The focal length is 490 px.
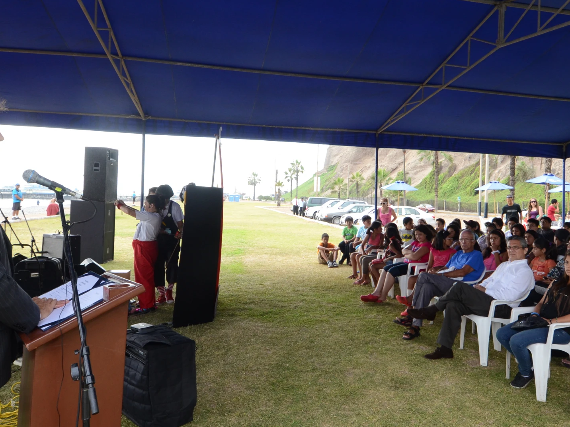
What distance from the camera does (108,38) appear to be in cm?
650

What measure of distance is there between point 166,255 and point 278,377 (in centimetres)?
262

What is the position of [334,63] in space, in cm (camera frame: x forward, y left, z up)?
(689, -72, 213)

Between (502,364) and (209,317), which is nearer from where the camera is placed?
(502,364)

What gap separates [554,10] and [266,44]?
347cm

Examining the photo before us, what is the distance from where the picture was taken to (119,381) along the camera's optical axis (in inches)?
77.9

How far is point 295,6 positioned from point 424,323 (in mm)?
3777

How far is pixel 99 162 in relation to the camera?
8998 mm

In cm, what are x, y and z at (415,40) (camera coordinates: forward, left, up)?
(613, -169, 223)

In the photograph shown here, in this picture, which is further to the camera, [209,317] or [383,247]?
[383,247]

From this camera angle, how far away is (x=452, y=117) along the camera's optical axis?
8.82 meters

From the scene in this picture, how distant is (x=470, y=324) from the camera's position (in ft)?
17.4

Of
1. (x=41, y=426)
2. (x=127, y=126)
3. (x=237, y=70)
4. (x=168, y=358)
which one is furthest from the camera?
(x=127, y=126)

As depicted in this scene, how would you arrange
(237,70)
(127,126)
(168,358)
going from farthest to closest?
(127,126), (237,70), (168,358)

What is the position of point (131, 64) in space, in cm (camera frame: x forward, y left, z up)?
(728, 217, 215)

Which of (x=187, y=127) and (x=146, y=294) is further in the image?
(x=187, y=127)

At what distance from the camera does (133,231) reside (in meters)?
16.2

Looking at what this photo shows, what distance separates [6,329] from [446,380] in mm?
3008

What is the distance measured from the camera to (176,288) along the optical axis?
16.5ft

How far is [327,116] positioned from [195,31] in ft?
11.5

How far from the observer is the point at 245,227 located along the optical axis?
19356 mm

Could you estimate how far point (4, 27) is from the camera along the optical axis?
6.15 meters

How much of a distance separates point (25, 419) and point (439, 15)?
554cm
